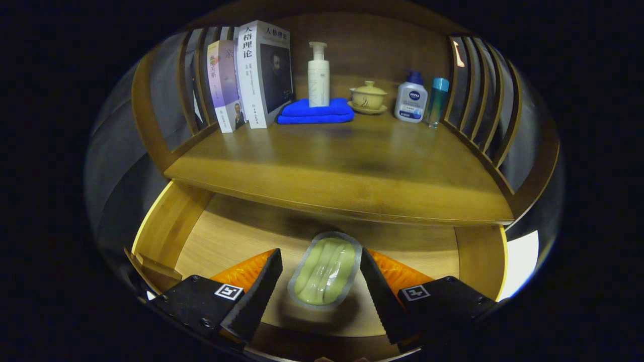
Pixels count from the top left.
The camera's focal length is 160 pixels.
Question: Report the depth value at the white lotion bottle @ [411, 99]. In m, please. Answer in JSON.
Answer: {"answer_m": 0.248}

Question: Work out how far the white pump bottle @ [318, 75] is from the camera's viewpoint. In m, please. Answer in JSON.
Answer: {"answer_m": 0.240}

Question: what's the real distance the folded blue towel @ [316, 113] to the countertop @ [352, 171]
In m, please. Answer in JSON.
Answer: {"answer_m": 0.160}

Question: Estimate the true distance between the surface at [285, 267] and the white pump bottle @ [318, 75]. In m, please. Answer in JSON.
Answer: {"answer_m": 0.369}

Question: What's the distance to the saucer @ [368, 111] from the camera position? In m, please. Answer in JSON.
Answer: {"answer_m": 0.291}

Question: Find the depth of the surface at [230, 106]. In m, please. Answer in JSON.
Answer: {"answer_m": 0.225}

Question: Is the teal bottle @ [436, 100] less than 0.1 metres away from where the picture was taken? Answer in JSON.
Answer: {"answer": false}

